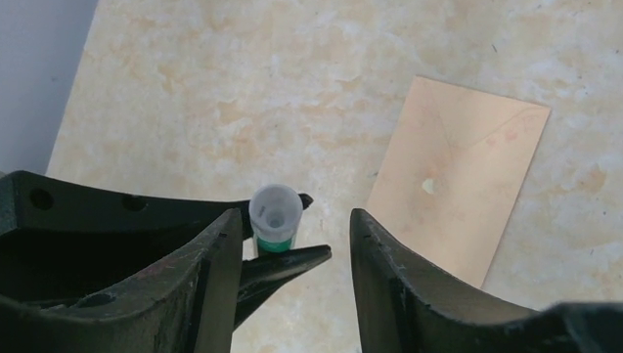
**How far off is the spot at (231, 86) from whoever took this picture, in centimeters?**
47.8 cm

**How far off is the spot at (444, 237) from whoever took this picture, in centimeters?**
34.8 cm

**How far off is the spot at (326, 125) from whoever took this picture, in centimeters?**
41.3 cm

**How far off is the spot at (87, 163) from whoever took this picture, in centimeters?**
59.8 cm

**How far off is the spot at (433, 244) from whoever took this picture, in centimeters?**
35.1 cm

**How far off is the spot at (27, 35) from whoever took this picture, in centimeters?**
62.1 cm

